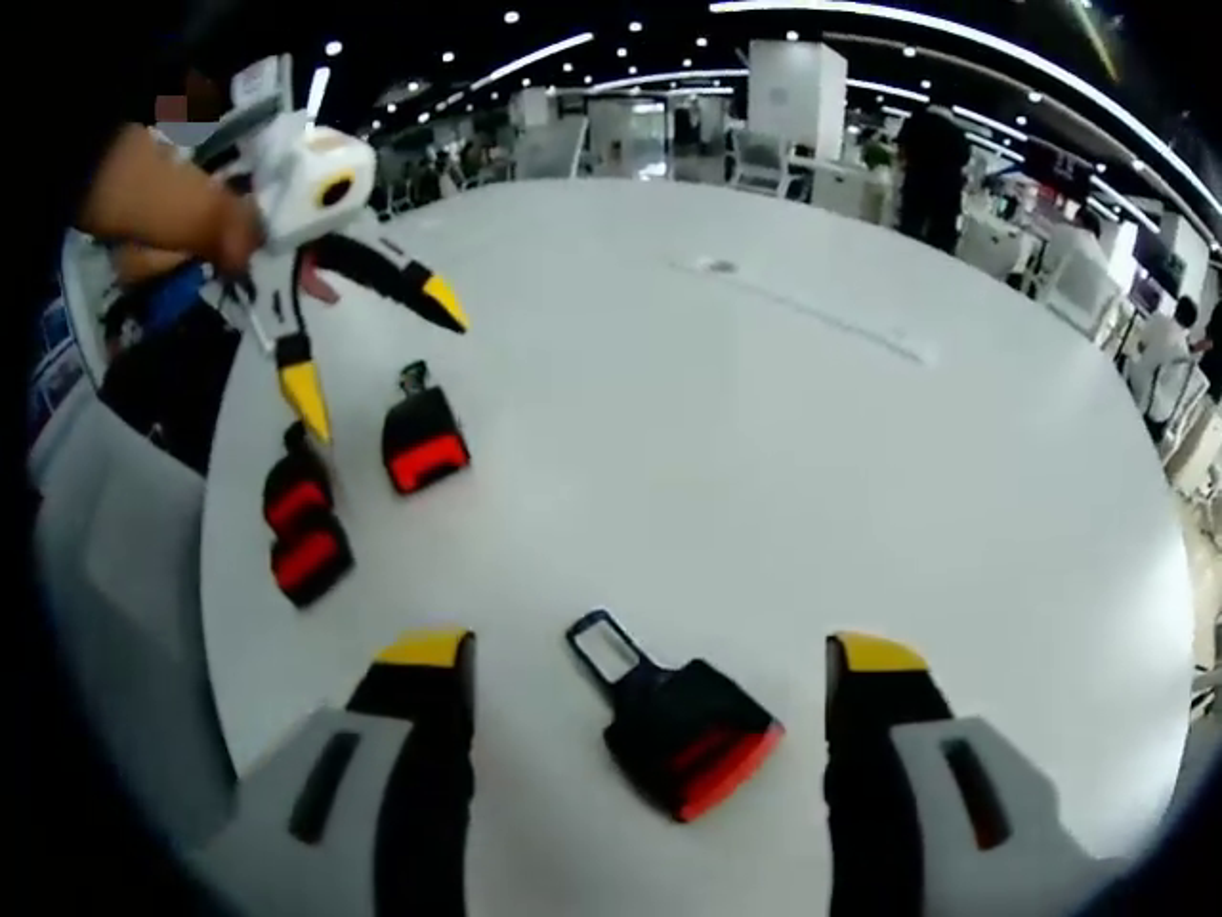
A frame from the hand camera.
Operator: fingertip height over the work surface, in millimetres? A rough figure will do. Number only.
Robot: 28
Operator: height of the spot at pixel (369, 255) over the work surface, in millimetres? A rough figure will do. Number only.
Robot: 123
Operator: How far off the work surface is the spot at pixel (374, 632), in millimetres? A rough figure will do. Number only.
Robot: 0
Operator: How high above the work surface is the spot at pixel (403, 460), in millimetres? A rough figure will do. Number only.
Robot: 25
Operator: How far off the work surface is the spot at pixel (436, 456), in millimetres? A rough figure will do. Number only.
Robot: 20
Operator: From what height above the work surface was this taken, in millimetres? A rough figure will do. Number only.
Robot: 162
